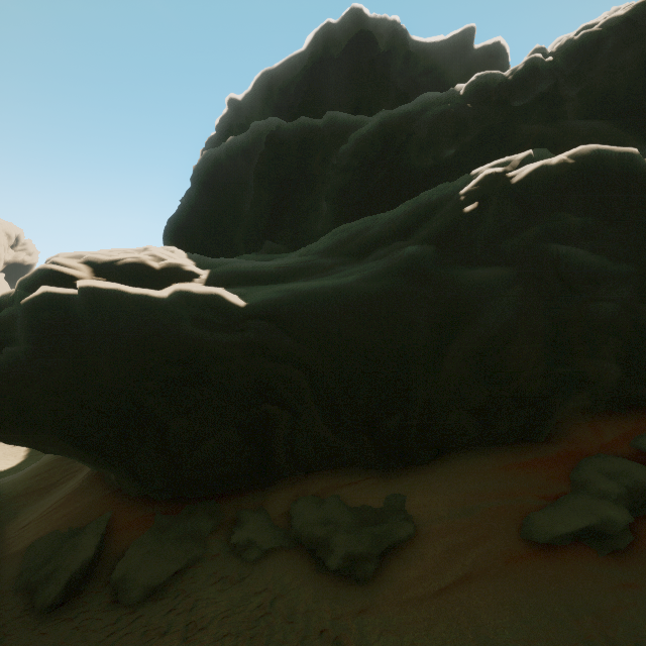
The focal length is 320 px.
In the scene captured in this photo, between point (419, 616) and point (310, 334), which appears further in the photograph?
point (310, 334)

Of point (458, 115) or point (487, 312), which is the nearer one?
point (487, 312)

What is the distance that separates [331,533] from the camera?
852 cm

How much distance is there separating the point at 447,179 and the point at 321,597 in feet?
65.6

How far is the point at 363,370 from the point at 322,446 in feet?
11.1

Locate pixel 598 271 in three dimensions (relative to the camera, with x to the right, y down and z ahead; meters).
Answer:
(7.19, -1.36, 8.44)

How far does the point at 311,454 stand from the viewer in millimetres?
10836

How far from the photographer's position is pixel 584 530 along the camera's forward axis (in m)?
7.27

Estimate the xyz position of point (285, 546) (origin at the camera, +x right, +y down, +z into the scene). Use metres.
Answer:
(-1.06, 6.24, 9.01)

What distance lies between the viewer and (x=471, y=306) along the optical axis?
9039 mm

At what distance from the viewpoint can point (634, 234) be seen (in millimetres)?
9008

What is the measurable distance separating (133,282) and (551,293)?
14.2 meters

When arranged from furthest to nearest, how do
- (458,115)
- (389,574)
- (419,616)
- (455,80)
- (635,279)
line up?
(455,80), (458,115), (635,279), (389,574), (419,616)

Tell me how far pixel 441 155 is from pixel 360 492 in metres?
19.7

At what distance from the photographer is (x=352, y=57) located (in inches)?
1604

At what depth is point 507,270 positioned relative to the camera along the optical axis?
9.72 m

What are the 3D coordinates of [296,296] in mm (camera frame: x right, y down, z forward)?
(-760, -760, 9172)

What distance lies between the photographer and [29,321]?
9.97 meters

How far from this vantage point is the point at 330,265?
40.3 feet

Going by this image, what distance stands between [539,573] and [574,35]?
28214 millimetres

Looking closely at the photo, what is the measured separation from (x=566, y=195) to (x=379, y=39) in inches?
1853

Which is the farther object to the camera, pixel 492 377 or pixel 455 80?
pixel 455 80

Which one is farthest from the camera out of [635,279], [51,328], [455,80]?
[455,80]
